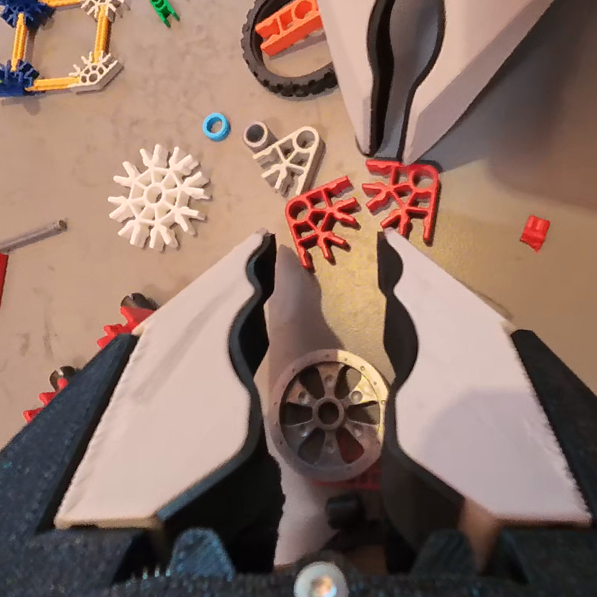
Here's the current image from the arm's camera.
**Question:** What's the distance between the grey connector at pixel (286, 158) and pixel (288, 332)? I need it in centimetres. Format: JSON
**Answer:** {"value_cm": 5.9}

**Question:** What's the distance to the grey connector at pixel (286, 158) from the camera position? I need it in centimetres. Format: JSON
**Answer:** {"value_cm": 16.3}

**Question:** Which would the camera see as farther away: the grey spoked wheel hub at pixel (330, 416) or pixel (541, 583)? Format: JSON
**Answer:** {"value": "grey spoked wheel hub at pixel (330, 416)"}

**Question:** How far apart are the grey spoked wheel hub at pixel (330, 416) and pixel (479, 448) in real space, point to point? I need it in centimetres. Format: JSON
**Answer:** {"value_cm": 8.0}

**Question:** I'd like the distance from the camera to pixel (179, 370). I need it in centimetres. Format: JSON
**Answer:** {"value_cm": 8.7}

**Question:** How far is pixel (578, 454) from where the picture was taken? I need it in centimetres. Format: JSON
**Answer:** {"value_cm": 6.8}

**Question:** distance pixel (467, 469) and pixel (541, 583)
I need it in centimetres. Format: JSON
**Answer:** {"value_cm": 1.6}

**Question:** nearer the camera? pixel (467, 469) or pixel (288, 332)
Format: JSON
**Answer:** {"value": "pixel (467, 469)"}

